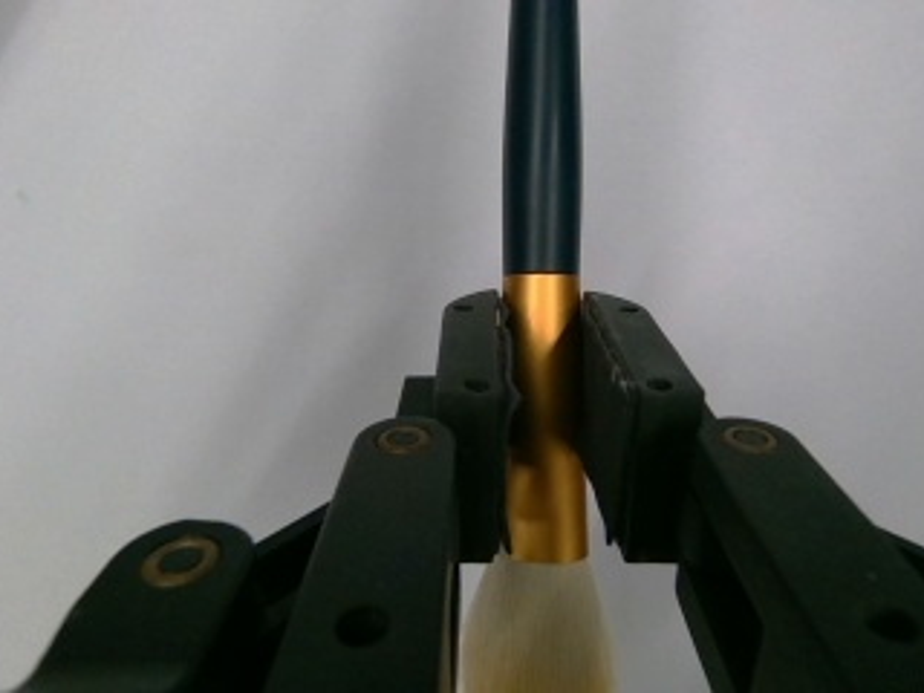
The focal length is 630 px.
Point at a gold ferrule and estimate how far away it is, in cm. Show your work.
Location: (547, 529)
Opposite edges: (542, 275), (546, 561)
Apparent size = √((546 - 542)² + (561 - 275)²) = 286 px
Real size ≈ 4.1 cm
Depth = focal length · real size / apparent size = 630 · 4.1 / 286 = 9.0 cm
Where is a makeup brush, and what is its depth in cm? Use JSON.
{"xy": [535, 645], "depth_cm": 8.6}
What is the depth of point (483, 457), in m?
0.076
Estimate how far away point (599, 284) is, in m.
0.162
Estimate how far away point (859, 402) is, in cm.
16.1
